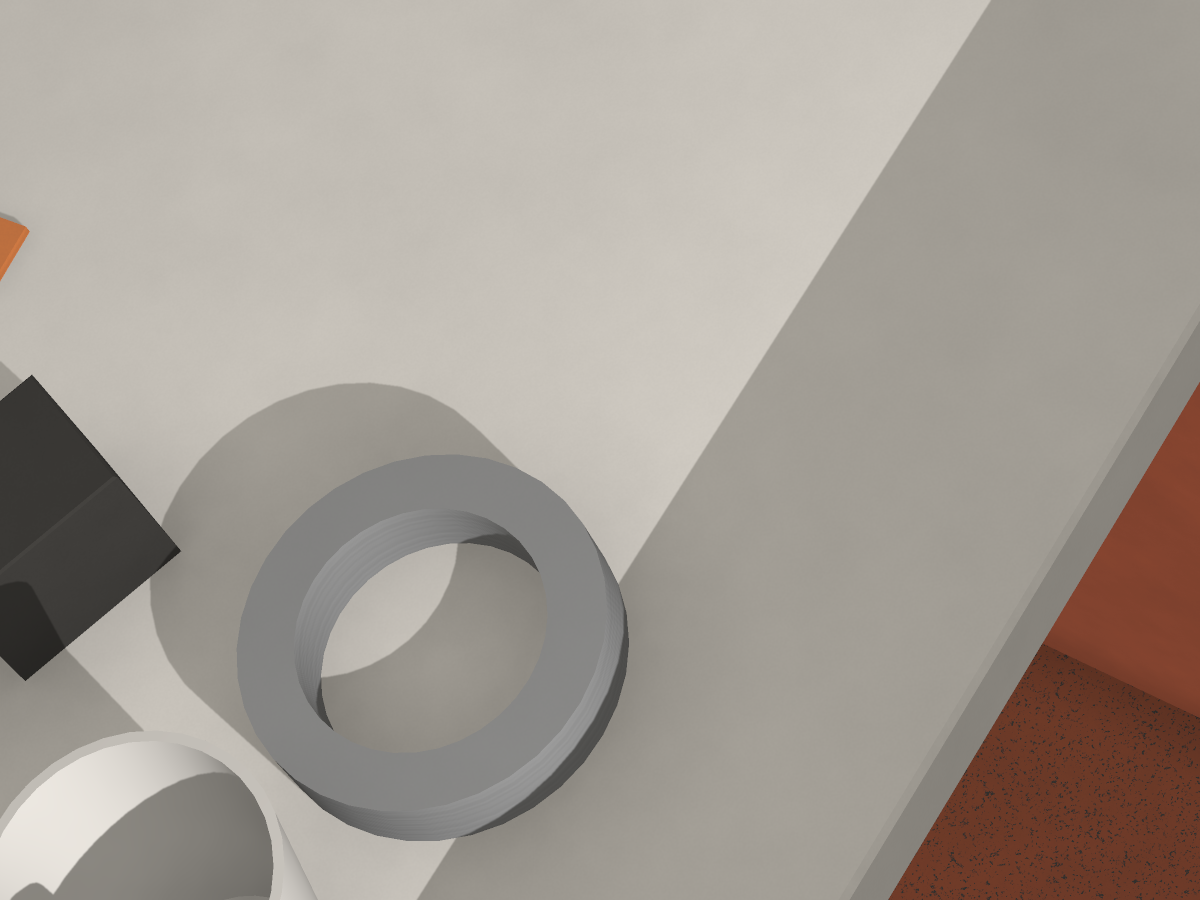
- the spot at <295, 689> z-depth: 43.5 inches
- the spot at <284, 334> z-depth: 46.8 inches
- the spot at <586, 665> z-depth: 42.6 inches
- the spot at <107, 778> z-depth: 41.2 inches
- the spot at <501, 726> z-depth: 42.6 inches
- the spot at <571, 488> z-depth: 44.8 inches
